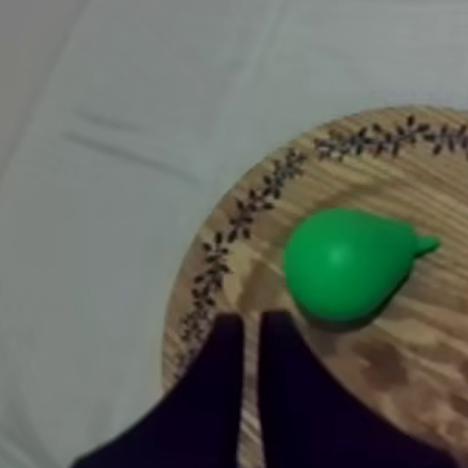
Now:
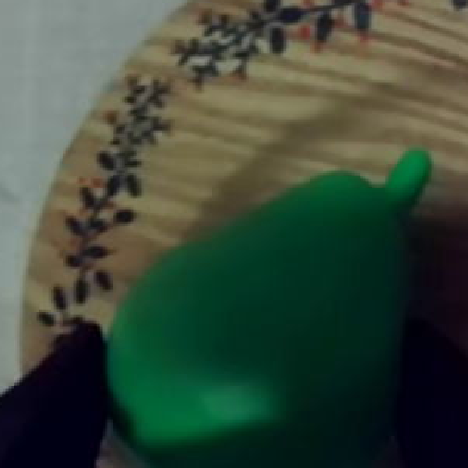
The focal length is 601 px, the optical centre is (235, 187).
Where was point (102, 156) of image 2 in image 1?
[265, 178]
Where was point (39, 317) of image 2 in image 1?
[203, 245]
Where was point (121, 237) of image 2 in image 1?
[262, 215]
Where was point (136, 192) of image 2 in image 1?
[277, 197]
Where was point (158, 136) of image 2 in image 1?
[295, 176]
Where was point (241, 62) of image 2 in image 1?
[341, 154]
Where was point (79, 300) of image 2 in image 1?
[229, 240]
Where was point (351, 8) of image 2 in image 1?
[392, 144]
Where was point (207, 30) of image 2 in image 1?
[331, 137]
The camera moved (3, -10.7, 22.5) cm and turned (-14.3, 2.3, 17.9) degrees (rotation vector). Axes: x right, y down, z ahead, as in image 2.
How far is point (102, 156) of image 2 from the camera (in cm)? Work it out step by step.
Match in image 1: (265, 178)
Lens distortion: small
Corrected for the turn = (265, 178) rotated by (14.3, -2.3, -17.9) degrees = (213, 21)
Parallax in y = 21 - 156 = -135 px
Pixels from centre = 21 - 187 = -166 px
Depth = (focal length · move down - pixels from centre · move ahead) / parallax = (601 · (-10.7) - (-166) · 22.5) / (-135) = (-6430.7 - (-3735)) / (-135) = -2695.7 / (-135) = 20.0 cm
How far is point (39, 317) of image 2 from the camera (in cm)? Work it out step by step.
Match in image 1: (203, 245)
Lens distortion: too large to triangulate
Estimated depth ≈ 21.3 cm
